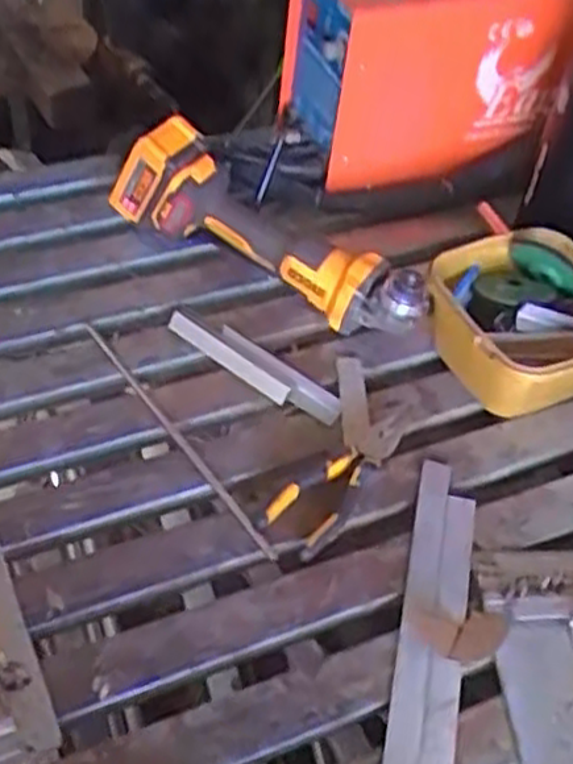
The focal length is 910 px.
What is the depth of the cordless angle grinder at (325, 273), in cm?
93.7
